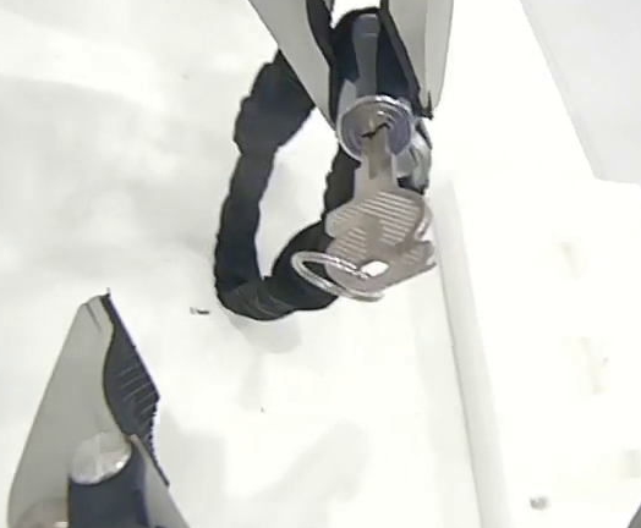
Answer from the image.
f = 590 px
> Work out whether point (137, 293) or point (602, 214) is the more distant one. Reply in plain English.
Comparing point (137, 293) with point (602, 214), the object at greater depth is point (602, 214).
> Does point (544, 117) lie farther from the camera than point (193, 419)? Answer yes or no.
Yes.
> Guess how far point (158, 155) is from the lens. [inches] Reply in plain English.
From the lens, point (158, 155) is about 17.3 in away.
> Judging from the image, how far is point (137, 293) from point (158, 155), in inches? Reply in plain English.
The distance of point (137, 293) from point (158, 155) is about 4.0 in.
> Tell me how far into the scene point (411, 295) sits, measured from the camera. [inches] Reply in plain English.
The distance between the lens and point (411, 295) is 17.8 in.
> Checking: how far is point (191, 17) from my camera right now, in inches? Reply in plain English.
Point (191, 17) appears at a camera distance of 19.0 in.
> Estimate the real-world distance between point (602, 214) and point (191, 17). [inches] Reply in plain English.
Straight-line distance, point (602, 214) to point (191, 17): 14.8 in.
